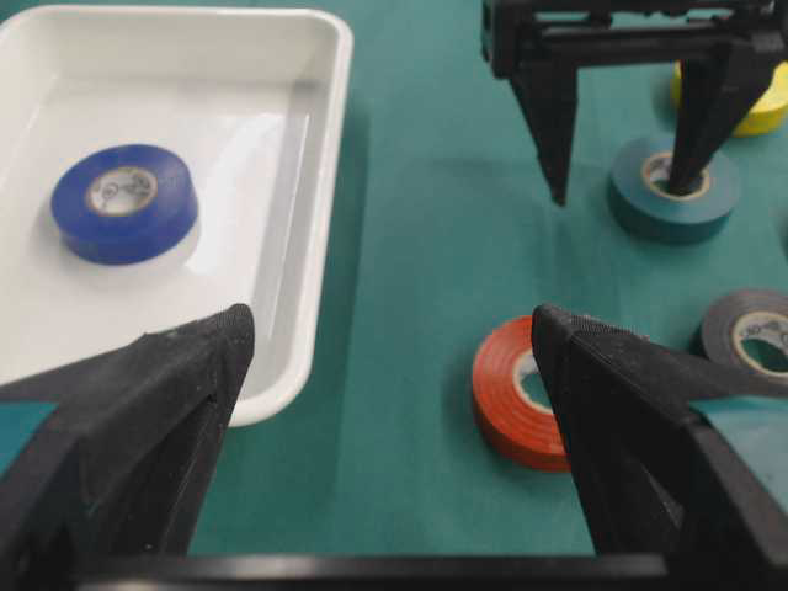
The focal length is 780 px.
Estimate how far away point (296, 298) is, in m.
0.370
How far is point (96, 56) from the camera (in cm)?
50.8
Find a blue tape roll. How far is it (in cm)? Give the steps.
Location: (124, 206)
Opposite edges: (57, 221), (192, 188)
Apparent size = √((192 - 57)² + (221 - 188)²) = 139 px
Physical size ≈ 7.2 cm
Distance from the camera = focal length × physical size / apparent size = 780 × 7.2 / 139 = 40.4 cm
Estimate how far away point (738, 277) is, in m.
0.413
